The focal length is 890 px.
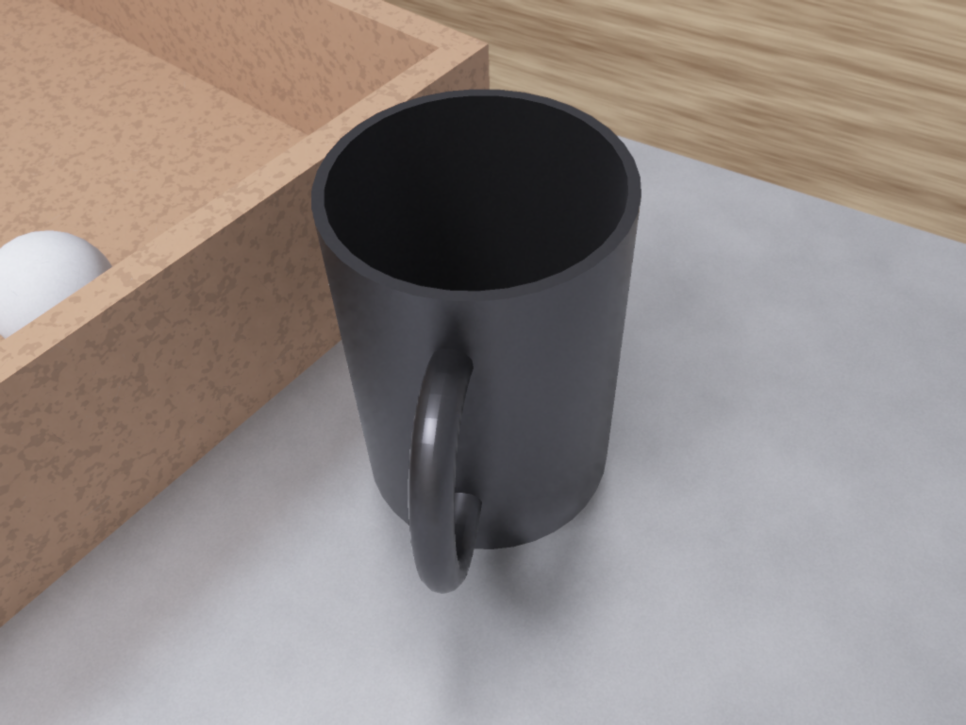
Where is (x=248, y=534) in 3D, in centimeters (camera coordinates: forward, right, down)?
(27.2, -7.2, 5.3)

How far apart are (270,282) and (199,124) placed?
16.6cm

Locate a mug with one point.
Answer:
(515, 347)

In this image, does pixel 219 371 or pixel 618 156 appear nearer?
pixel 618 156

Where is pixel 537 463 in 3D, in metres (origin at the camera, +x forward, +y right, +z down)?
(0.236, 0.014, 0.027)

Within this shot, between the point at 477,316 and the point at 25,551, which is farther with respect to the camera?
the point at 25,551

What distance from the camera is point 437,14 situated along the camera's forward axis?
0.783 m

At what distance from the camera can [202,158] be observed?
1.277 ft

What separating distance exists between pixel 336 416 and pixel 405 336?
0.109 m

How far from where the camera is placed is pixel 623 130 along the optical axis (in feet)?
2.509

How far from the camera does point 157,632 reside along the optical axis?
9.96 inches

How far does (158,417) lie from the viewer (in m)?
0.266

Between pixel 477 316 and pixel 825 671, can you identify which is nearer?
pixel 477 316

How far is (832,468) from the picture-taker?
0.281m

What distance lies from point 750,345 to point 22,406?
22.9cm

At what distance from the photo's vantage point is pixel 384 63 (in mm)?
332

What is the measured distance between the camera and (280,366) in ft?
0.989
